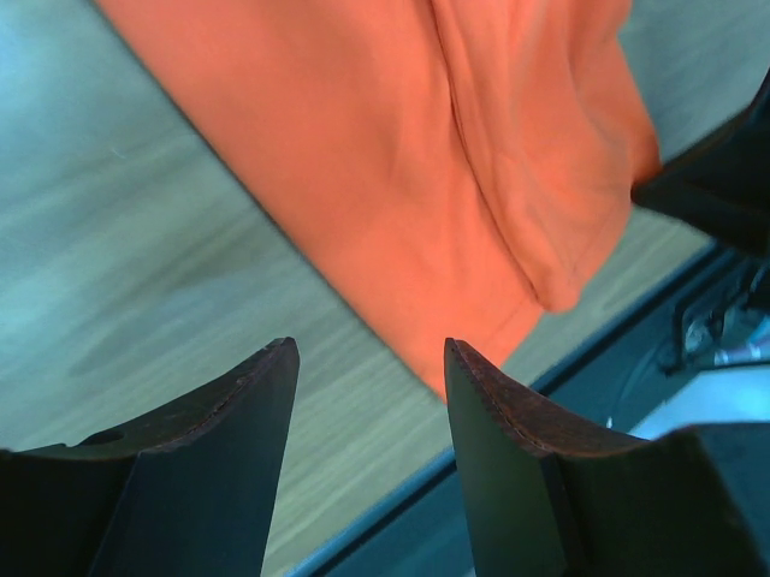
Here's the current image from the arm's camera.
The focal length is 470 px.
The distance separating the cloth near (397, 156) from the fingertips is 83 millimeters.
